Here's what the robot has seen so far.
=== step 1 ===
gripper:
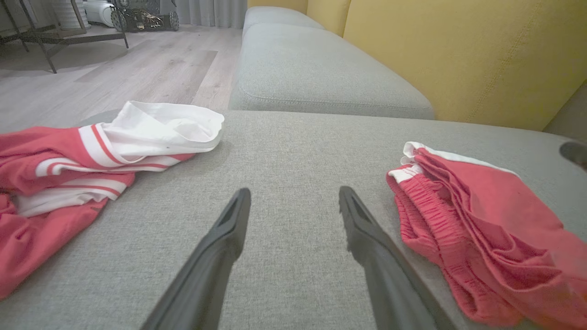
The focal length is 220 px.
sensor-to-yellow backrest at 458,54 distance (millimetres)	587
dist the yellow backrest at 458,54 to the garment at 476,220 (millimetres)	658
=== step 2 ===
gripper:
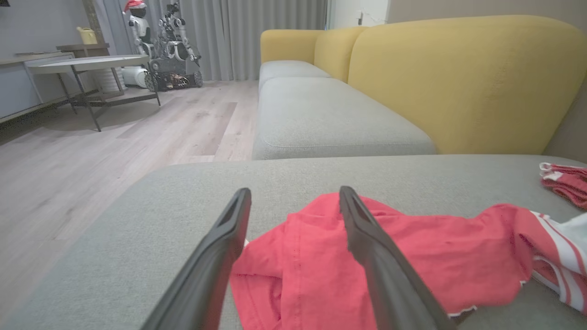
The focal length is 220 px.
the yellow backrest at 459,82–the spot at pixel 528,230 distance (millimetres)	607
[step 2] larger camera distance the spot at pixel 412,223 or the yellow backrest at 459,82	yellow backrest at 459,82
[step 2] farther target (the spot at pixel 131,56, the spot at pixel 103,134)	spot at pixel 131,56
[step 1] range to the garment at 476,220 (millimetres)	141
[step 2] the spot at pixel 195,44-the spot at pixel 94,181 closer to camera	spot at pixel 94,181
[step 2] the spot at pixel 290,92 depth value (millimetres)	1063
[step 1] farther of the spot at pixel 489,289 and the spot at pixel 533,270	spot at pixel 489,289
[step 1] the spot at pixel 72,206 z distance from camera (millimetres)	177
